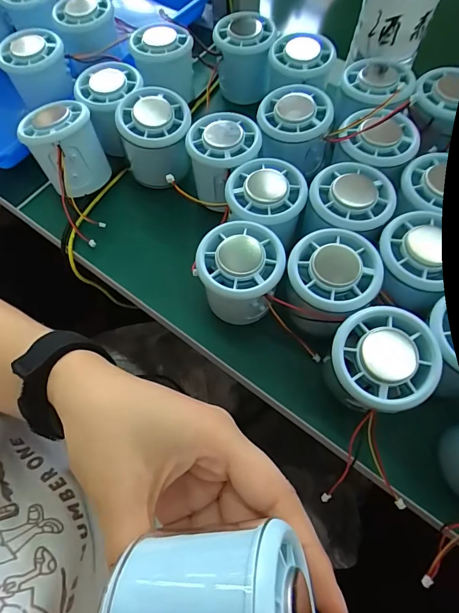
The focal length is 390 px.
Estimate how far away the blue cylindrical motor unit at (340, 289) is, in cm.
26.1
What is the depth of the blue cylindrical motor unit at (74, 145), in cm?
31.3
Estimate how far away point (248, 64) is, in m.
0.340
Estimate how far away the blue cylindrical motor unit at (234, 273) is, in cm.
26.6
